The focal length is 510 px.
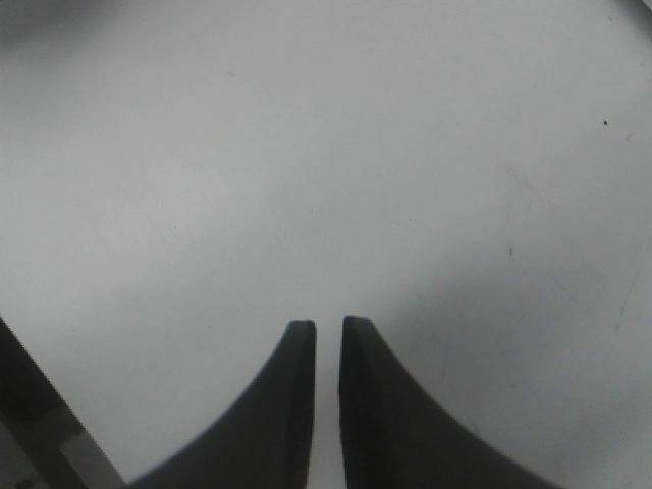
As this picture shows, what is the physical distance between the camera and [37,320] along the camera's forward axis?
0.235m

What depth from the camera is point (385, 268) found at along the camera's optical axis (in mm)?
237

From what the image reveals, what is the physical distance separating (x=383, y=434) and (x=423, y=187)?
178 mm

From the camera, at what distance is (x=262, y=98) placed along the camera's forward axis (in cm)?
24.1

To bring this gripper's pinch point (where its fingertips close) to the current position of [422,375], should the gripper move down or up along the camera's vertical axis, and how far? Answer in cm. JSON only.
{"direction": "down", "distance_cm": 3.8}

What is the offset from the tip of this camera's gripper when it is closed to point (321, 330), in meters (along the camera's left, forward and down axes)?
(0.002, 0.114, 0.018)

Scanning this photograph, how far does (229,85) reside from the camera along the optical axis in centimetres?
24.2

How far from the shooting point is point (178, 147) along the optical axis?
0.240 metres

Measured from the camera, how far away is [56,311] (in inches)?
9.25

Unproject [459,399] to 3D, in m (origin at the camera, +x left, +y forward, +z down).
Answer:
(-0.061, 0.234, 0.080)

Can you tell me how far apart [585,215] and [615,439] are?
0.103 meters

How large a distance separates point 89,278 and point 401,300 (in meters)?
0.145

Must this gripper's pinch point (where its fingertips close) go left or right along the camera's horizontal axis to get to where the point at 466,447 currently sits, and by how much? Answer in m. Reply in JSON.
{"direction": "right", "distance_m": 0.019}

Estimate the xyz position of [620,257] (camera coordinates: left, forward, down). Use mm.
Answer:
(-137, 238, 15)

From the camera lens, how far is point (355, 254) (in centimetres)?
23.7

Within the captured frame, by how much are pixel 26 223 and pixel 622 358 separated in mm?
282

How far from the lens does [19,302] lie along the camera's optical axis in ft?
0.773

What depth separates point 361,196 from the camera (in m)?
0.239

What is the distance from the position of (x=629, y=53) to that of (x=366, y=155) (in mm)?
134

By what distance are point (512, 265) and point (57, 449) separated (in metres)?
0.224

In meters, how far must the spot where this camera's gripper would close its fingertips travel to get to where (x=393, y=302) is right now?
0.120

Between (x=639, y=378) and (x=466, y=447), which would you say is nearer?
(x=466, y=447)

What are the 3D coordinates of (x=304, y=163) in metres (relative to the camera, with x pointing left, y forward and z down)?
(0.010, 0.239, -0.029)

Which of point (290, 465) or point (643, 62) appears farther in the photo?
point (643, 62)
